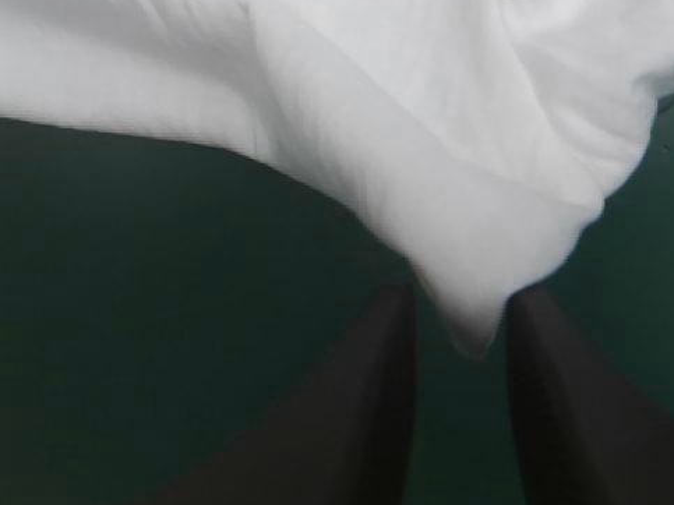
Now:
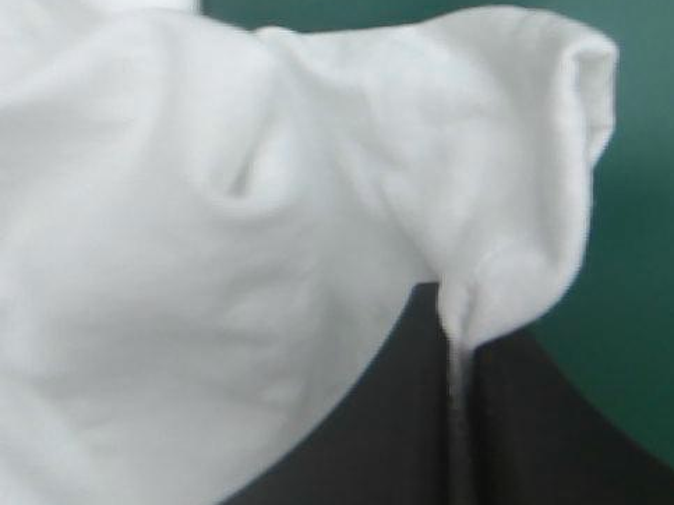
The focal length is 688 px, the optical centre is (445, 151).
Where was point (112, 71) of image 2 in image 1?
out of view
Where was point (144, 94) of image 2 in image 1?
out of view
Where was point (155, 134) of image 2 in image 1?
out of view
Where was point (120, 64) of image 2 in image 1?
out of view
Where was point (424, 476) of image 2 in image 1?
on the gripper
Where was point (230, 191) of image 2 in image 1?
out of view
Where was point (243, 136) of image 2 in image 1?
out of view
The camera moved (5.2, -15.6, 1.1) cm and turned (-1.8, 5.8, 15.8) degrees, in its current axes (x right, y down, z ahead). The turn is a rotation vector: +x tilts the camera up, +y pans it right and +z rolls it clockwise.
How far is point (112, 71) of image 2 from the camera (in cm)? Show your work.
In image 1: out of view, so can't triangulate
Depth by eye ~ 13.4 cm
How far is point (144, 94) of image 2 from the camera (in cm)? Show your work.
In image 1: out of view, so can't triangulate
Depth by eye ~ 13.6 cm
